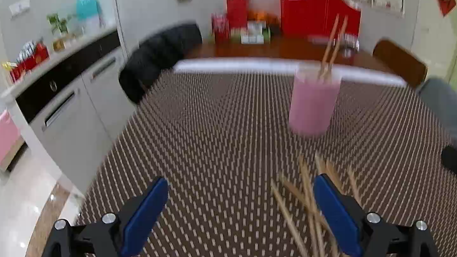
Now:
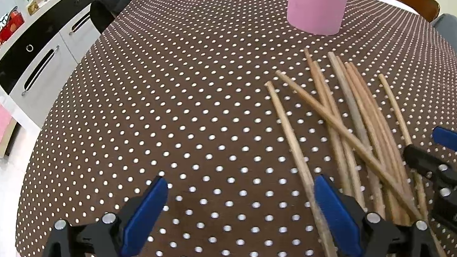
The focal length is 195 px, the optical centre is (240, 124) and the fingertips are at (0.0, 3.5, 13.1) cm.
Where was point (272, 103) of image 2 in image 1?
[274, 196]
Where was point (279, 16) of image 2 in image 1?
[282, 115]
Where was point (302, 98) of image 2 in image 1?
[293, 195]
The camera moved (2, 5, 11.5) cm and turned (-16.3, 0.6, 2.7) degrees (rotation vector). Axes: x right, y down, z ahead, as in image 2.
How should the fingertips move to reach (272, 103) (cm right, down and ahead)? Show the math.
Same point in image 1: (274, 196)
Lens distortion: too large to triangulate
Estimated depth ≈ 16.1 cm
Right of the camera = (x - centre x) · depth / focal length = (272 - 240) · 16.1 / 195 = 2.6 cm
Down from the camera = (y - centre y) · depth / focal length = (103 - 124) · 16.1 / 195 = -1.7 cm
From the fingertips = (right, down, depth) - fingertips = (2.6, -1.7, 16.1) - (0.0, 3.5, 13.1) = (2.6, -5.2, 3.0) cm
Between the fingers? no
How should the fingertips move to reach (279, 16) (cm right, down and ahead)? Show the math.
Same point in image 1: (282, 115)
Lens distortion: too large to triangulate
Estimated depth ≈ 25.2 cm
Right of the camera ≈ 5.8 cm
Down from the camera ≈ -15.8 cm
From the fingertips = (right, down, depth) - fingertips = (5.8, -15.8, 25.2) - (0.0, 3.5, 13.1) = (5.8, -19.3, 12.1) cm
Between the fingers? no
